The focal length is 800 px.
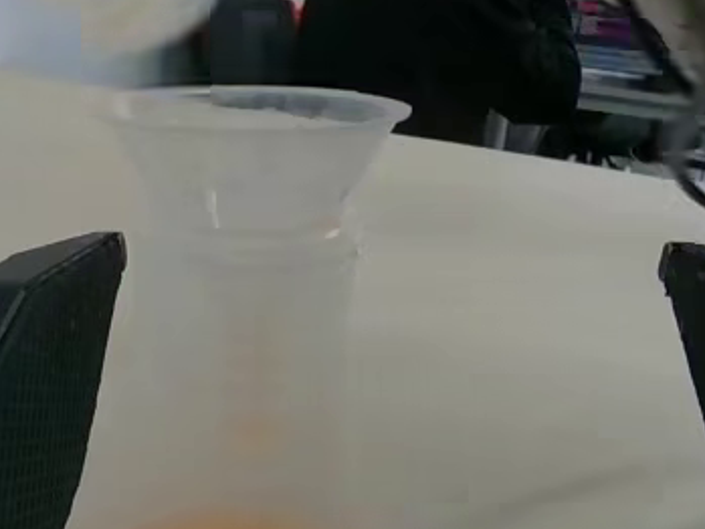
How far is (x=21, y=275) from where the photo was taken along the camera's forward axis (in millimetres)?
77

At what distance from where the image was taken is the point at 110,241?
0.097 metres

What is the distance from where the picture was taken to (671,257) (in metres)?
0.103

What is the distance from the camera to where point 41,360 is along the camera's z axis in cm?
7.4

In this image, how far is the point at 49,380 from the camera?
76 mm

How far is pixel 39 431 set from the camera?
0.241ft

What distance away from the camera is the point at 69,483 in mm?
81
